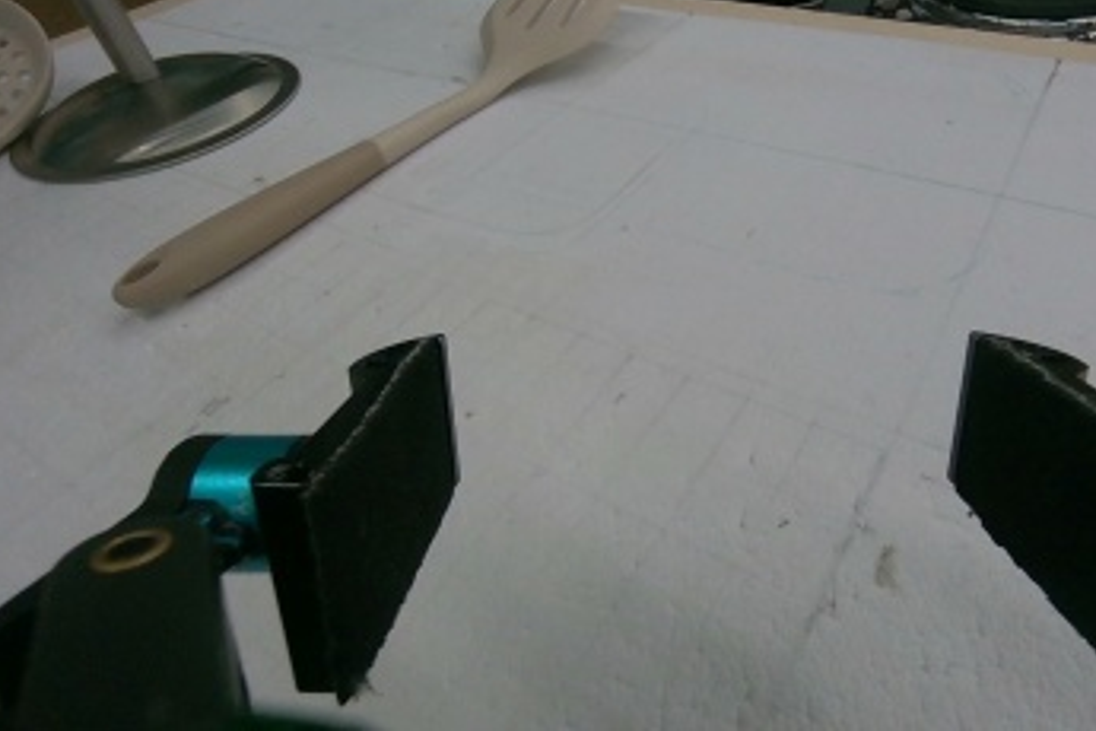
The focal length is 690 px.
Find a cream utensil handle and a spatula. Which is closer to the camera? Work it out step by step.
Cream utensil handle: at (227, 239), depth ≈ 25.7 cm
Spatula: at (554, 7), depth ≈ 36.3 cm
Depths: 25.7 < 36.3
Answer: cream utensil handle
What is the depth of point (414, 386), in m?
0.09
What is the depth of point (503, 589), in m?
0.16
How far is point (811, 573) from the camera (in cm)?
15.9
